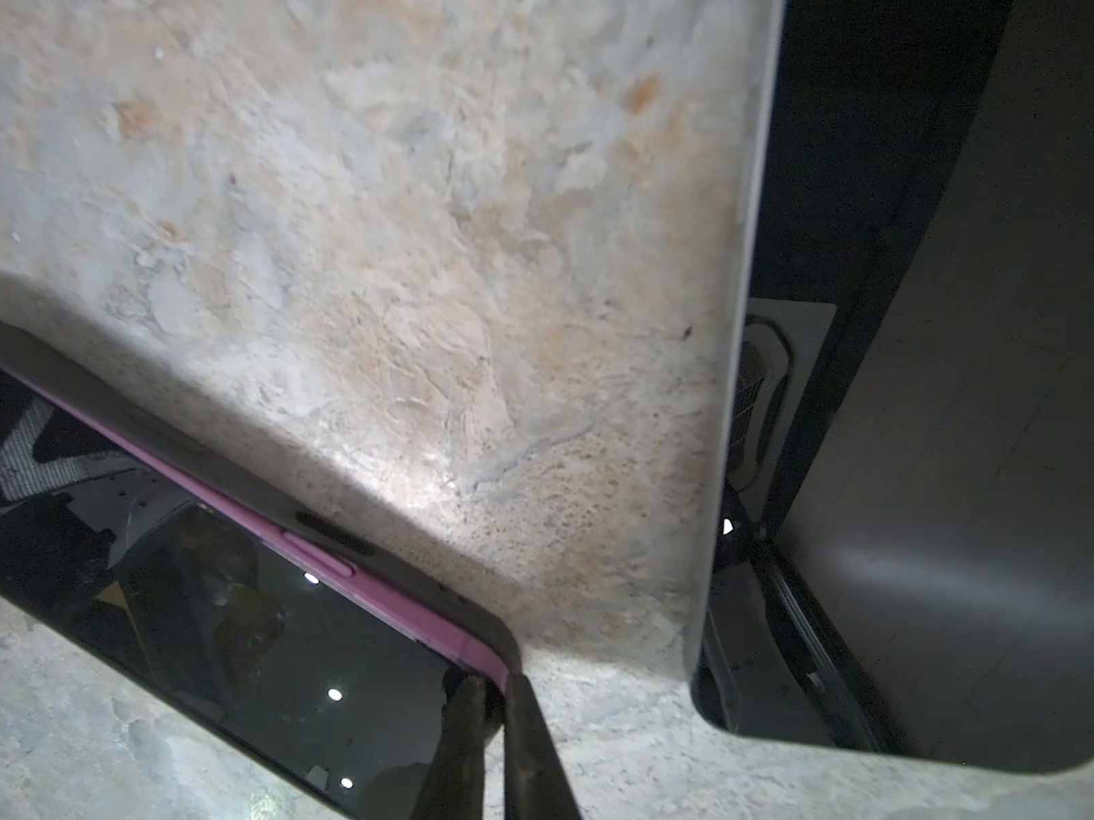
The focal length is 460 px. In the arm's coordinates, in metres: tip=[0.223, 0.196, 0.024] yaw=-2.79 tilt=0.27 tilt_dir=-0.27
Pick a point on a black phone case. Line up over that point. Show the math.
Black phone case: at (171, 424)
Going straight down, the gripper lands at: (495, 646)
Error right in the picture ≈ -0.077 m
Error up in the picture ≈ 0.048 m
Picture right, in the arm's axes = (cos(yaw), sin(yaw)) = (cos(-2.79), sin(-2.79)) = (-0.939, -0.344)
Picture up, in the arm's axes = (-sin(yaw), cos(yaw)) = (0.344, -0.939)
Move = error right × picture right + error up × picture up = -0.077 × (-0.939, -0.344) + 0.048 × (0.344, -0.939) = (0.089, -0.019) m
Target = tip + move = (0.223, 0.196) + (0.089, -0.019) = (0.312, 0.177) m
Distance to move = √(0.089² + (-0.019)²) = 0.091 m
Lined up to begin with (within 0.02 m)? 0.091 ≥ 0.02, so no
